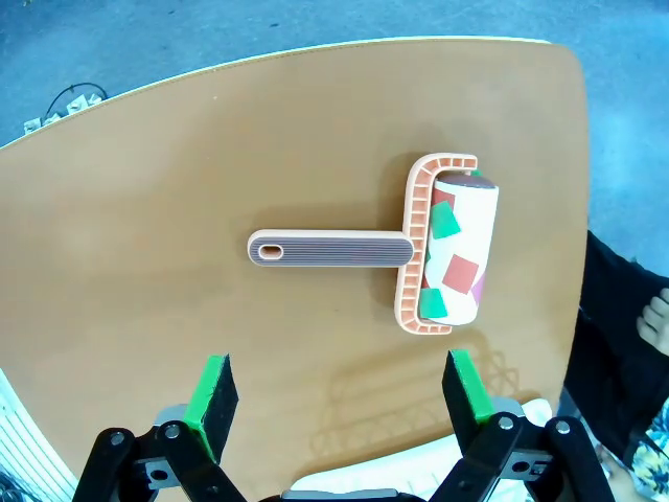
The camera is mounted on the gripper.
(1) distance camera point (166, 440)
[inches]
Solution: Its depth is about 3.4 in.
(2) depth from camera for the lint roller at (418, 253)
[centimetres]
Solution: It's about 25.8 cm away.
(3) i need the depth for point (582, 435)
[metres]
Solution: Approximately 0.081 m.
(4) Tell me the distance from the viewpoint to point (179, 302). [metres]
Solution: It's 0.268 m away.
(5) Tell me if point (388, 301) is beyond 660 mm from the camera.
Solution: No.
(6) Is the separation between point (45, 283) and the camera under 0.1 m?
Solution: No.
